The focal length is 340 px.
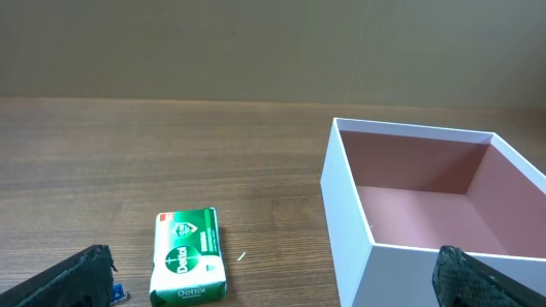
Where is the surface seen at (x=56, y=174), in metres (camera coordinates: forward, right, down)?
(0.397, -0.257, 0.024)

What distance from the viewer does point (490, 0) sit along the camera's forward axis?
0.587 m

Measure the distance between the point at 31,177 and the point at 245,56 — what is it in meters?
0.361

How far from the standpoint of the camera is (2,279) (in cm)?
27.6

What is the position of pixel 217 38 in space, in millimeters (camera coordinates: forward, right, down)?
(558, -94, -193)

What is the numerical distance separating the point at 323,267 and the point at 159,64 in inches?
17.05

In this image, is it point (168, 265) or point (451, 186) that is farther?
point (451, 186)

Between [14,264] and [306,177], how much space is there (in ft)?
1.017

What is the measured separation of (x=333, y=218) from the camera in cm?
33.2

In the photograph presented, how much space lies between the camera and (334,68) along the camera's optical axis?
61.8 cm

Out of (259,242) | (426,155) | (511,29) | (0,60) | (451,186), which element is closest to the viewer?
(259,242)

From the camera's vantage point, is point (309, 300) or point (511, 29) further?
point (511, 29)

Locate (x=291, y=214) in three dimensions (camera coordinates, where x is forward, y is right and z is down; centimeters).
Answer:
(37.3, 2.1, 6.7)

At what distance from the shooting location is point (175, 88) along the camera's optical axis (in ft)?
1.948

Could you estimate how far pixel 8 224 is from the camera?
0.325m

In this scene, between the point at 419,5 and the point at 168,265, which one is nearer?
the point at 168,265

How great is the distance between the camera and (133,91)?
0.586m

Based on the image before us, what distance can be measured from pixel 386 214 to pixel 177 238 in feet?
0.761

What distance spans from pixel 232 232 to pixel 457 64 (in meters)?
0.567

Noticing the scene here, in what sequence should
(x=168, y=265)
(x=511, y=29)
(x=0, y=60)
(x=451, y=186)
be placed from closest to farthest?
(x=168, y=265) < (x=451, y=186) < (x=0, y=60) < (x=511, y=29)

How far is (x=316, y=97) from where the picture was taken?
644mm

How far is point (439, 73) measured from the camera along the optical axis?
0.655m

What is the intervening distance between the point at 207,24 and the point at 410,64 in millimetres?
383
